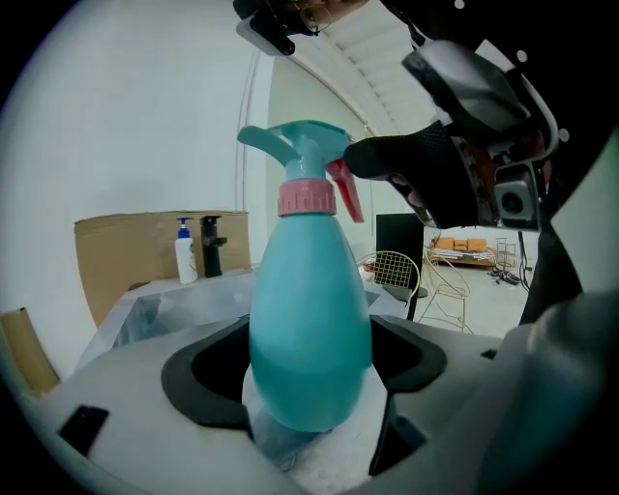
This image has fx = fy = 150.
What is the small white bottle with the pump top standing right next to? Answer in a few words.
a black bottle
What's the depth of the spot at pixel 193,154 in this frame? In inches, please. Roughly is fine. Digits only.
16
How far back is the spot at pixel 387,298 relative to the pink collar near 306,198, as seen by the camera? In inches, please. Roughly is fine. Digits only.
7
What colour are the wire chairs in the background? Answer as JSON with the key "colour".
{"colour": "yellow"}
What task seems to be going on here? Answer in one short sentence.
A spray bottle is being gripped and handled.
Is the spot at pixel 218,130 nearer the camera than the spot at pixel 252,119, or is it the reverse?
spot at pixel 218,130
How far does the camera sit from the spot at pixel 425,305? In inches, please. Roughly is fine. Digits only.
56
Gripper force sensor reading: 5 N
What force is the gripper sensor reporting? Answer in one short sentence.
The gripper force sensor reads 5 N.
